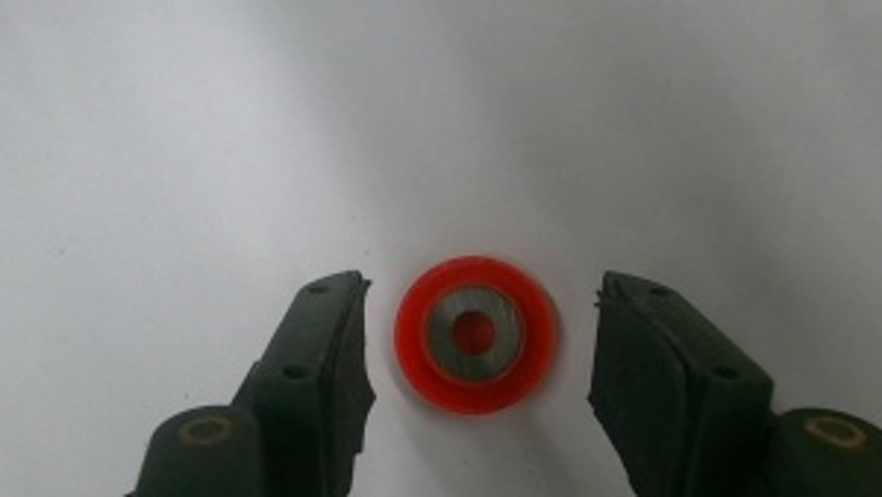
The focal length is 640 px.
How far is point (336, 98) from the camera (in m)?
0.134
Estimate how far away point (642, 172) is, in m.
0.127
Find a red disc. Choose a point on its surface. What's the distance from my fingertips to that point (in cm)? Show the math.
Where the fingertips would meet: pixel (481, 345), depth: about 11.2 cm
Red disc: pixel (468, 395), depth: about 11.7 cm
Forward = object depth - fingertip depth = 11.7 - 11.2 = 0.5 cm
Right of the fingertips: about -0.2 cm
Down from the fingertips: about 0.9 cm
Straight-line distance = sqrt(forward^2 + right^2 + down^2) = sqrt(0.5^2 + (-0.2)^2 + 0.9^2) = 1.0 cm
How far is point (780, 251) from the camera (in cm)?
12.2
